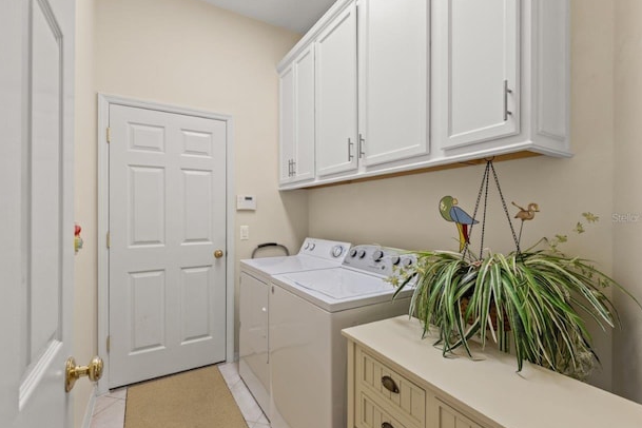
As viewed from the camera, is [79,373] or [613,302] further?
[613,302]

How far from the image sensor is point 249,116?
8.95ft

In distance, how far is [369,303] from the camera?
4.47ft

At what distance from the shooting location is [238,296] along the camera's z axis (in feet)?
8.73

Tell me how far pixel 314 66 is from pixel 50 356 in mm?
2155

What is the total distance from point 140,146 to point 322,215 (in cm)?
149

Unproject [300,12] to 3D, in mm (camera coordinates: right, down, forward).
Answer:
(-165, -1665, 2628)

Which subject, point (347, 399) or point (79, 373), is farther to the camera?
point (347, 399)

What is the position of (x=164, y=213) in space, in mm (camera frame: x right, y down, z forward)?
(-1171, -3, 2383)

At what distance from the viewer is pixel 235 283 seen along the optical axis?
2.64 meters

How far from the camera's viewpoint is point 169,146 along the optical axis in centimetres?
240

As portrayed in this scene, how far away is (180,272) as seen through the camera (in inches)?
96.0

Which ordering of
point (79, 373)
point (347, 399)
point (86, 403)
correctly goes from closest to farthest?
point (79, 373)
point (347, 399)
point (86, 403)

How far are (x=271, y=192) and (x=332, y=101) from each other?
1087 mm

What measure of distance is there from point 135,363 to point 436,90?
2614 millimetres

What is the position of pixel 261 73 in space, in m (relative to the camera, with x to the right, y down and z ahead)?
(-0.52, -1.23, 2.79)

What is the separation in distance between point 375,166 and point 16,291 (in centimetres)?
149

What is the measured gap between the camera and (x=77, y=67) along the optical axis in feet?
5.18

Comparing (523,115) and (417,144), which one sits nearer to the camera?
(523,115)

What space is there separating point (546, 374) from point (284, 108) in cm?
250

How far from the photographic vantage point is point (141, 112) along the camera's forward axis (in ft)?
7.58

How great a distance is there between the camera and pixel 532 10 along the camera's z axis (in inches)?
40.9

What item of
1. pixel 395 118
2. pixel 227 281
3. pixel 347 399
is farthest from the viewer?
pixel 227 281
